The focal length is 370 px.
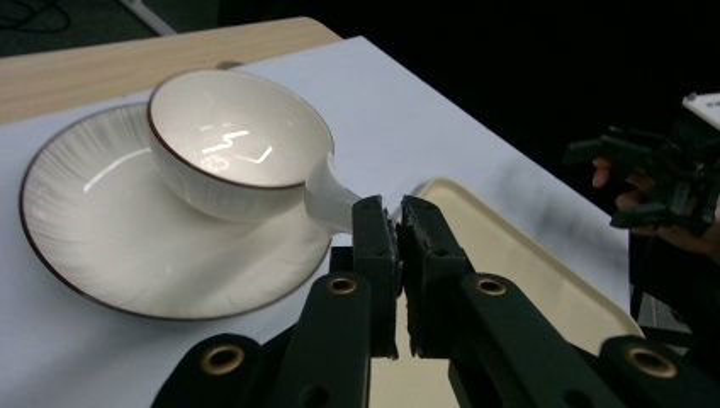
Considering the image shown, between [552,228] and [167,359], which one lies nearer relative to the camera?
[167,359]

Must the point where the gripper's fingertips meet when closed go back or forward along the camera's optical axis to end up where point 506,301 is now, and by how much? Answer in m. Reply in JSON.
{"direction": "back", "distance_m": 0.047}

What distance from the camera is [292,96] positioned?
0.28 meters

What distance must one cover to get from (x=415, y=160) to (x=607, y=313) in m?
0.26

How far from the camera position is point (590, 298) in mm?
387

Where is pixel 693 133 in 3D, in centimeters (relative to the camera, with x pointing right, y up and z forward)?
(31.6, 6.7, 34.6)

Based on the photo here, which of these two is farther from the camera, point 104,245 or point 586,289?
point 586,289

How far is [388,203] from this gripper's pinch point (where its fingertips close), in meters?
0.25

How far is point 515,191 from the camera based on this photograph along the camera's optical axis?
481mm

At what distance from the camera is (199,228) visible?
249 mm

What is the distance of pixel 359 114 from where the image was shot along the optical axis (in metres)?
0.45

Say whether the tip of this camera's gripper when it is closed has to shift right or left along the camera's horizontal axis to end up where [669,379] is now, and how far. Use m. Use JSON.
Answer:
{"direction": "right", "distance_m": 0.035}

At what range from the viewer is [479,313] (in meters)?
0.06

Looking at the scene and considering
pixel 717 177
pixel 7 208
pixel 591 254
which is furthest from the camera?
pixel 591 254

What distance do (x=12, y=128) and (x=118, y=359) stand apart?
18.0 cm

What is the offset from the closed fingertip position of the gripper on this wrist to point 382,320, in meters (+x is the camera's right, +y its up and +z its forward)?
(-0.005, -0.017, -0.036)

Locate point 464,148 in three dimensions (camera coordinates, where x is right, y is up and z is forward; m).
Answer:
(0.141, 0.075, 0.498)

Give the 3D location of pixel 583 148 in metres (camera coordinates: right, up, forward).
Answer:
(0.244, 0.061, 0.401)

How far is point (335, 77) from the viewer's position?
0.49 meters

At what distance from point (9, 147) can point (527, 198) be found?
0.51 m

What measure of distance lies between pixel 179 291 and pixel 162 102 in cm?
11.5

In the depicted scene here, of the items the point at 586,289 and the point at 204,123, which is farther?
the point at 586,289

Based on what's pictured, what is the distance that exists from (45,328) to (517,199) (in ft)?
1.52

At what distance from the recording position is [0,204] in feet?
0.70

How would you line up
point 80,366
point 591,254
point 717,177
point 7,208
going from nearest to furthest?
point 80,366
point 7,208
point 717,177
point 591,254

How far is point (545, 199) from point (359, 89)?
293 mm

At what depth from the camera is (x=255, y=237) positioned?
0.26 m
